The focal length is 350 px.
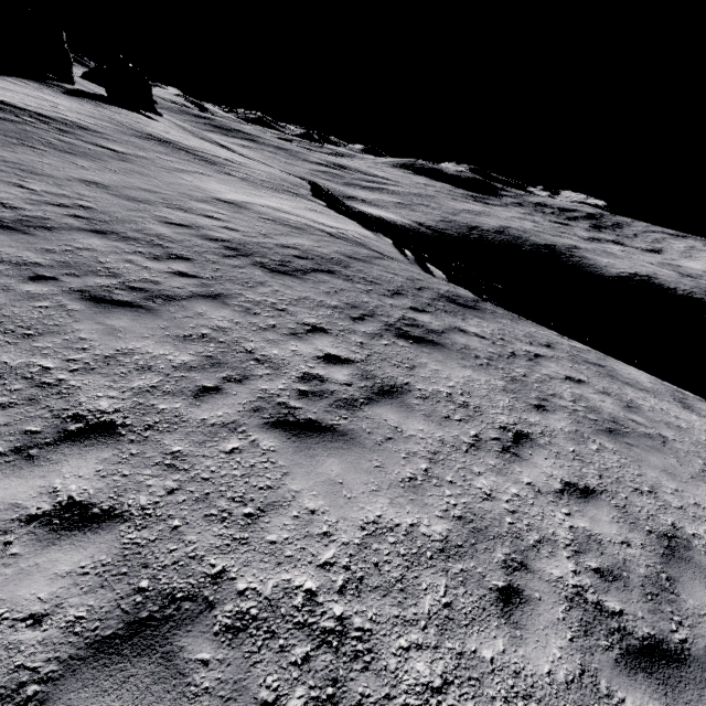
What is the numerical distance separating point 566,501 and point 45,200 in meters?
13.7

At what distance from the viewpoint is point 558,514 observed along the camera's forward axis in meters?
4.43

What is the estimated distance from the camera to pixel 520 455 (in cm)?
528

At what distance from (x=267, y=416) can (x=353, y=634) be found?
2.57m

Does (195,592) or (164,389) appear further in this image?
(164,389)

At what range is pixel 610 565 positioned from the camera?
156 inches

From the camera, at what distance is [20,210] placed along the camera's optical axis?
8.53m

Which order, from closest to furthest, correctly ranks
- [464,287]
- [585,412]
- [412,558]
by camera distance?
[412,558] → [585,412] → [464,287]

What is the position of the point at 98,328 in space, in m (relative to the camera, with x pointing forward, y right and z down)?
(5.32, -3.83, -0.37)

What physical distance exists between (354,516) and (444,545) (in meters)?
0.97

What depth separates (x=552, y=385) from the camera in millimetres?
7668

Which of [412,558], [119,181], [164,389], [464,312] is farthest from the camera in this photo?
[119,181]

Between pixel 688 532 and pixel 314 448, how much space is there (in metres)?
5.18

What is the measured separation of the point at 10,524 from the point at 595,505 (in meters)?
6.33

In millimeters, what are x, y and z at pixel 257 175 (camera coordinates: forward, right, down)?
(25484, -6889, -12782)

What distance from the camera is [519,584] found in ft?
11.5

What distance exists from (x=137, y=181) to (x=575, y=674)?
59.2 feet

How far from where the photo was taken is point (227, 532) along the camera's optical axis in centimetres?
321

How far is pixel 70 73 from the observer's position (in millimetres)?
40500

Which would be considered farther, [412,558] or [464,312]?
[464,312]

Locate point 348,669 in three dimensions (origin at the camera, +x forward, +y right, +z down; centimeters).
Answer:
(258, -4, 231)

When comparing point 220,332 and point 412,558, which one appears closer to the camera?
point 412,558

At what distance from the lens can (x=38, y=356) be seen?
449 cm
